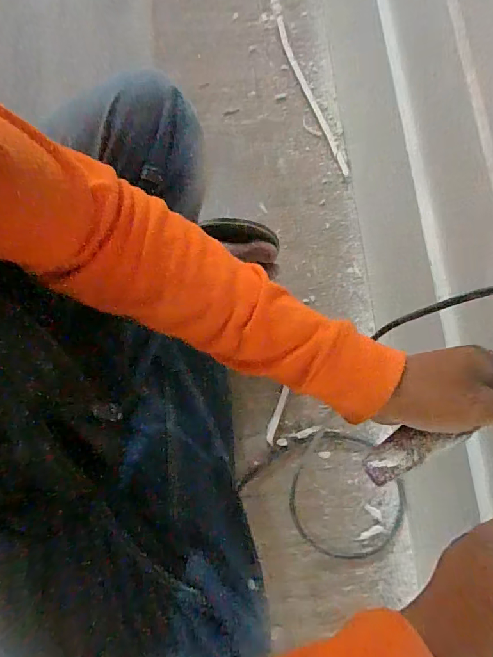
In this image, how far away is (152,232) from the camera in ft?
0.969

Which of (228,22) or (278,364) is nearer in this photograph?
(278,364)

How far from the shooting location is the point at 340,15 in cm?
74.4

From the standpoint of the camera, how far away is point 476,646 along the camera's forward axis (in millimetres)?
270

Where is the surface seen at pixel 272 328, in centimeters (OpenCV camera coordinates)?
(1.9, 0.0, 30.1)

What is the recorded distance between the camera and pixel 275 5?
30.04 inches

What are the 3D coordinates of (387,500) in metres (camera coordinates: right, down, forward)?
(0.196, 0.240, 0.578)

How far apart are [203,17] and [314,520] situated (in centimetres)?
87.1

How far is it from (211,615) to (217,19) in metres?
0.884

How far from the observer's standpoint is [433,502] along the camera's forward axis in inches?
22.42

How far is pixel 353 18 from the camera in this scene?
734 millimetres

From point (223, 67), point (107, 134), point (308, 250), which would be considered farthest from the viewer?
point (223, 67)

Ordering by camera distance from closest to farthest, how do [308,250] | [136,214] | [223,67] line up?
[136,214]
[308,250]
[223,67]

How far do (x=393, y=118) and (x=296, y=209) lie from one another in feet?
0.730

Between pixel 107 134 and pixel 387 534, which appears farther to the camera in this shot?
pixel 387 534

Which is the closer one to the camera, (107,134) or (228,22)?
(107,134)

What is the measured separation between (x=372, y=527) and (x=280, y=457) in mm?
156

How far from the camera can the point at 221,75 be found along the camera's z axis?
2.367 ft

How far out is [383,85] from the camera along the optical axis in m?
0.702

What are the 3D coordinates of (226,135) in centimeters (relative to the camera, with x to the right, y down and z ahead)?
(-3.4, -32.6, 69.7)

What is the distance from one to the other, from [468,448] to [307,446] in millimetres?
217

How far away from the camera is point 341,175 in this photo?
2.229 ft

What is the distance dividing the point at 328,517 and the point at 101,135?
53.7 cm
